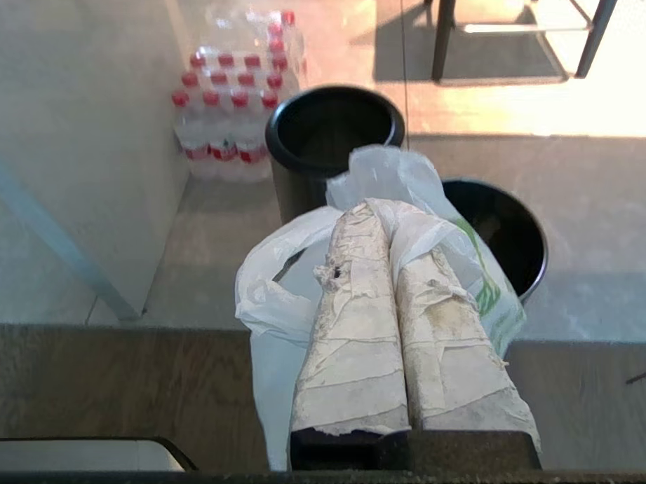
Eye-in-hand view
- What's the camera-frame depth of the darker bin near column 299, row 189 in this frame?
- approximately 66.2 cm
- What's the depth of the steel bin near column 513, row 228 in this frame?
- approximately 60.2 cm
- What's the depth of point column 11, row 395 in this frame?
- approximately 80.5 cm
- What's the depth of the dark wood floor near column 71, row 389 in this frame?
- approximately 80.3 cm
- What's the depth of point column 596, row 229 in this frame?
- approximately 90.8 cm
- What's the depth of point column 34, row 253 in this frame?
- approximately 98.4 cm
